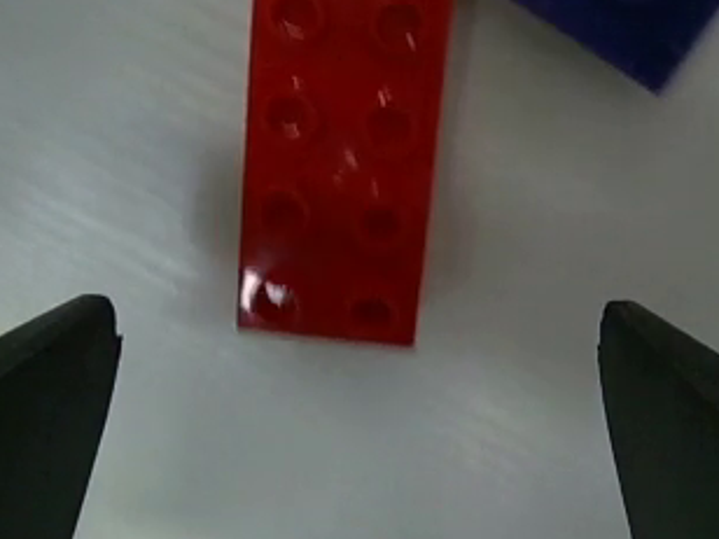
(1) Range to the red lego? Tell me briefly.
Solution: About 14.8 cm.
